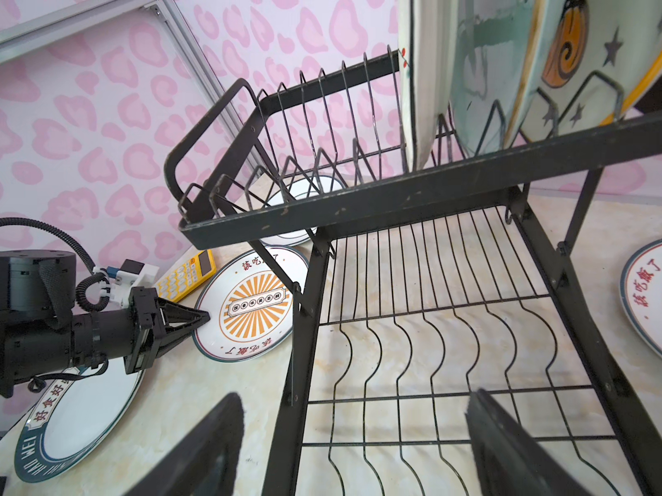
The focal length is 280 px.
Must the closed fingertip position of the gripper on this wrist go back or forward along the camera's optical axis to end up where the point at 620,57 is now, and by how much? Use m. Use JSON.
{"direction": "forward", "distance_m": 0.027}

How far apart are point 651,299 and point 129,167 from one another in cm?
86.5

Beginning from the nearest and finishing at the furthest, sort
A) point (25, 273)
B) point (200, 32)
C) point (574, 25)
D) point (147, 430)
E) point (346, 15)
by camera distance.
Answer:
point (574, 25), point (25, 273), point (147, 430), point (346, 15), point (200, 32)

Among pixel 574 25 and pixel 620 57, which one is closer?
pixel 620 57

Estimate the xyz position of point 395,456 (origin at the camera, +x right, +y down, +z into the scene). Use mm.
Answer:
(61, 182, 253)

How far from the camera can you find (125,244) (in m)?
0.65

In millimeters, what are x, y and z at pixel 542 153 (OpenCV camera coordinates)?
(95, -39, 117)

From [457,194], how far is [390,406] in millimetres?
229

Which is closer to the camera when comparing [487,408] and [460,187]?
[487,408]

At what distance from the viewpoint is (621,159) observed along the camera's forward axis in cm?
11.4

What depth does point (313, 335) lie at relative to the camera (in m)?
0.35

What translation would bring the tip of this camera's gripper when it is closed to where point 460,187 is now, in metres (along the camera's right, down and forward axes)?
(0.058, -0.079, 0.038)

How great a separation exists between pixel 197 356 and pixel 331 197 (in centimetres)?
40.9

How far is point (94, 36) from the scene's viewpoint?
550 millimetres

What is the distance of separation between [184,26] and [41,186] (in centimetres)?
40.5

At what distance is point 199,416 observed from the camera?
380 millimetres

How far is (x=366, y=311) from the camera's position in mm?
363

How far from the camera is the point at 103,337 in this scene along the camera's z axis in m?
0.35

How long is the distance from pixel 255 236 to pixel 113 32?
25.95 inches

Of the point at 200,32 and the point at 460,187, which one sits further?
the point at 200,32

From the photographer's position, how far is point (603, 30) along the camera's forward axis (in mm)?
131

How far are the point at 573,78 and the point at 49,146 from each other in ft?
2.46

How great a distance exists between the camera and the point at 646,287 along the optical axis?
263 millimetres

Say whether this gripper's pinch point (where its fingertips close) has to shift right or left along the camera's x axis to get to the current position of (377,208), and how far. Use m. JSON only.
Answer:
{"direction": "right", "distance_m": 0.019}

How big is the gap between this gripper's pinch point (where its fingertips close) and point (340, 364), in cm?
26.5

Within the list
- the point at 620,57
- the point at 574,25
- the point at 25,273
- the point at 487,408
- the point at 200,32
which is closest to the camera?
the point at 487,408

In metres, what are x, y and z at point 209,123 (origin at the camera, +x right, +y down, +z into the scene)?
(-0.093, -0.091, 0.224)
